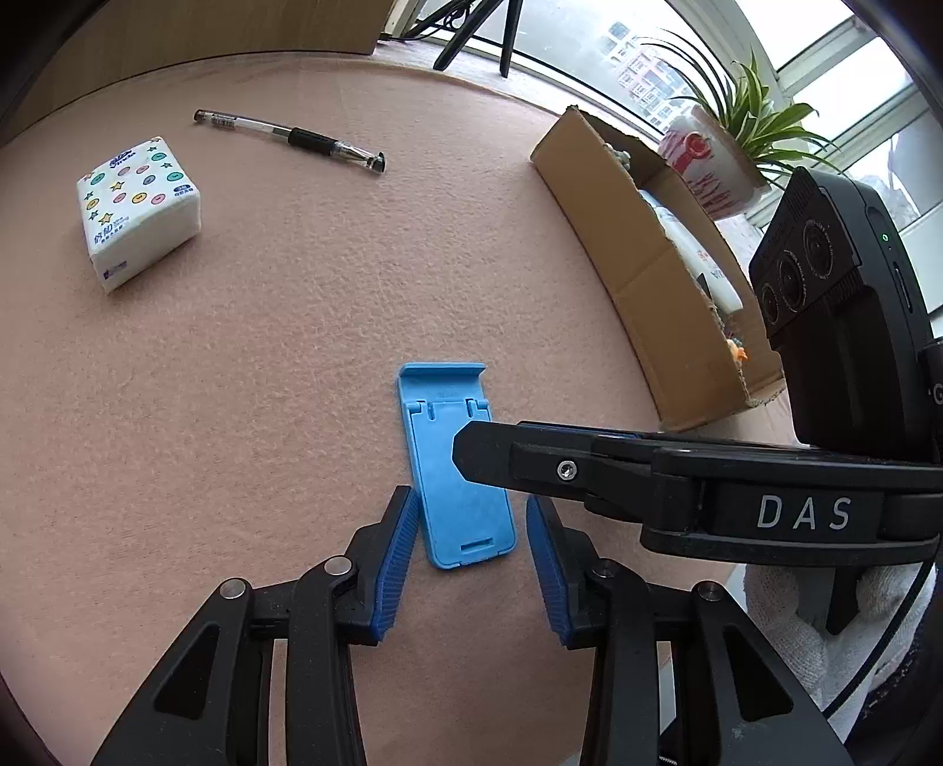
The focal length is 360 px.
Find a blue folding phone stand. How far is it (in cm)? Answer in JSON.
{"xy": [466, 519], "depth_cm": 12.5}
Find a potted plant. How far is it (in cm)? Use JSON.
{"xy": [725, 147], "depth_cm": 26.8}
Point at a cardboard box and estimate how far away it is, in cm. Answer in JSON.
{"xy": [672, 325], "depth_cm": 18.7}
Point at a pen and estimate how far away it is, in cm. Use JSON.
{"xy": [299, 136], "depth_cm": 14.8}
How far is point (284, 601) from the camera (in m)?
0.066
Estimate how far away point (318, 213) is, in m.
0.147
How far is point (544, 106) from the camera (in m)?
0.355
